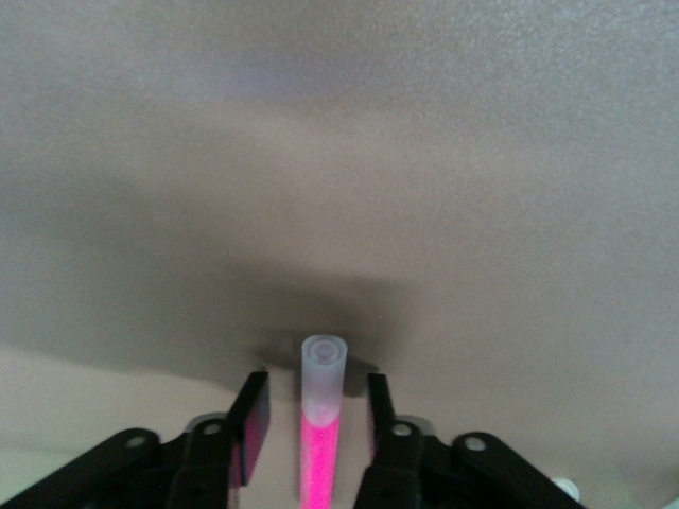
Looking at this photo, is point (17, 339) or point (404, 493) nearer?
point (404, 493)

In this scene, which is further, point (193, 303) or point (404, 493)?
point (193, 303)

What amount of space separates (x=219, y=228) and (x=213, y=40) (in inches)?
1.99

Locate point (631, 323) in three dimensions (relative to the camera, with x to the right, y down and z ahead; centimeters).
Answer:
(10.2, 2.3, 14.3)

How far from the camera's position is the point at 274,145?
10.6cm

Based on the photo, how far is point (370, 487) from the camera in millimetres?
86

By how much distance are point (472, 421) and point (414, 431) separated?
76mm

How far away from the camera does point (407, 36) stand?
91 mm

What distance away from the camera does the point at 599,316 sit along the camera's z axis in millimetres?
141

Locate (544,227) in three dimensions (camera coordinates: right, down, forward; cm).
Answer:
(5.9, -0.9, 12.0)

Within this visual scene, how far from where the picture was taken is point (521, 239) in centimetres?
12.3

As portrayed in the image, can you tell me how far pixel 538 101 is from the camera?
99mm

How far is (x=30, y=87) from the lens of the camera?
0.321 feet

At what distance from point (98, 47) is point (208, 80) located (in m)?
0.025

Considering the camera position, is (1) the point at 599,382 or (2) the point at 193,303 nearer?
(2) the point at 193,303

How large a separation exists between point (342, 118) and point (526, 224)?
6.2cm

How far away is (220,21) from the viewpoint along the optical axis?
0.089 metres

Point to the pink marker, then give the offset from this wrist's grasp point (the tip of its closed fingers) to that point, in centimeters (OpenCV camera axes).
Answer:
[319,424], offset (0.2, 0.2, -0.5)
